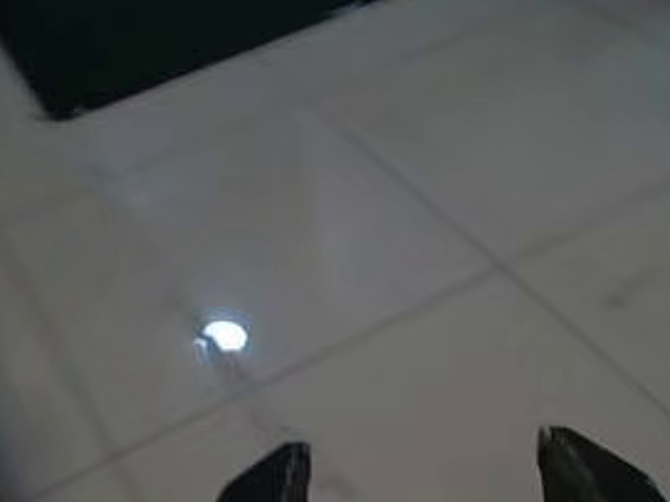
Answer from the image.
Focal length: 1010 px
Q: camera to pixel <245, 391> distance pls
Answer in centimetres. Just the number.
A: 114.9
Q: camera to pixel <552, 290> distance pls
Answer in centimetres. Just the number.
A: 121.1
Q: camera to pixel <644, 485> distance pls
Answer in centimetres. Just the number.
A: 9.6
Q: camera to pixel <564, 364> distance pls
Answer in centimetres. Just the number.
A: 111.5
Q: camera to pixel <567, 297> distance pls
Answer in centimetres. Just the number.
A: 119.6
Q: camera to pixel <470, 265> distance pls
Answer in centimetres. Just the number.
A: 126.0
